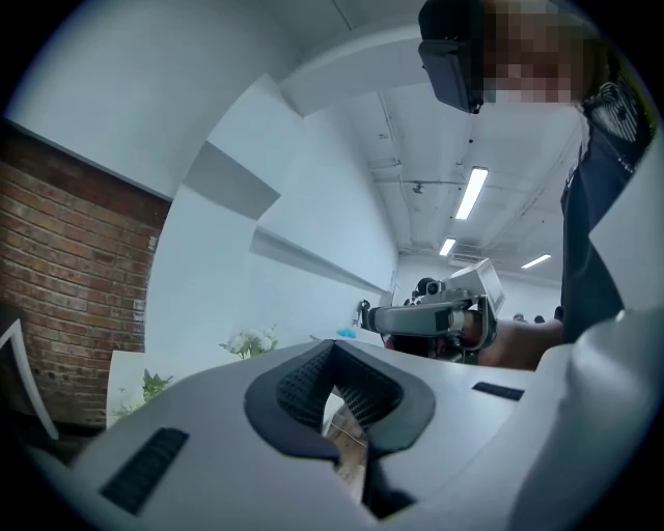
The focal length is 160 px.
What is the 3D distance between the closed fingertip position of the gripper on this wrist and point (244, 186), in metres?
0.778

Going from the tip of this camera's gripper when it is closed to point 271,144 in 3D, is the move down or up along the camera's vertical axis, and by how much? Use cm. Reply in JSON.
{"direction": "up", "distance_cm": 64.4}

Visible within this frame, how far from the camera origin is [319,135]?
46.32 inches

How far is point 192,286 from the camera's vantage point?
1.871ft

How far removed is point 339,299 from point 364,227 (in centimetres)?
113.0

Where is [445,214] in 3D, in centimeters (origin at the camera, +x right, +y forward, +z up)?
(255.1, 305.8, 115.9)

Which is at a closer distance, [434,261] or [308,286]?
[308,286]

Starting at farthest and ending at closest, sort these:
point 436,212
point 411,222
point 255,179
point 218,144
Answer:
point 411,222 > point 436,212 > point 255,179 > point 218,144

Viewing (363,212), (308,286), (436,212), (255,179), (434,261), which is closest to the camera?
(255,179)

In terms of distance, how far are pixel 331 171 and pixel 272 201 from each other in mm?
948

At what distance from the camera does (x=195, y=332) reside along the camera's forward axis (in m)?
0.582

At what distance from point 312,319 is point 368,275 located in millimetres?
1391

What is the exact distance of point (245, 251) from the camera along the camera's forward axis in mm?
788

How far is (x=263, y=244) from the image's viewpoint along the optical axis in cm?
108.1

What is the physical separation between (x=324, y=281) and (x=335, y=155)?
1.404 m

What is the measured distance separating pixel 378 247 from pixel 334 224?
66.22 inches

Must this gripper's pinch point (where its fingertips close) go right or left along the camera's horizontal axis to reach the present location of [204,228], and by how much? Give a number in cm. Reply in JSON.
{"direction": "left", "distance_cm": 58.9}

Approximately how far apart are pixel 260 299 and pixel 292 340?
0.644m

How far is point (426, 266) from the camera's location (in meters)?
5.001

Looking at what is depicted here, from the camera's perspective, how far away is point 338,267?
72.21 inches

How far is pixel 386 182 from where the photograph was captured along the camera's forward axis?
7.802ft

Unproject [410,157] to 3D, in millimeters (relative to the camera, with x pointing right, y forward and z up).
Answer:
(1128, 1914, 1585)

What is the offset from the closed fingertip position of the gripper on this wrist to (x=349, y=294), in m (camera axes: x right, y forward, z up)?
(0.249, 2.423, -0.421)

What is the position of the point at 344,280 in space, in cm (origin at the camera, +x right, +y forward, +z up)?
(17.3, 233.1, -23.2)

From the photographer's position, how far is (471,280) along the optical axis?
5.88 inches

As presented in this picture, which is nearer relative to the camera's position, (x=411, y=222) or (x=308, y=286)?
(x=308, y=286)
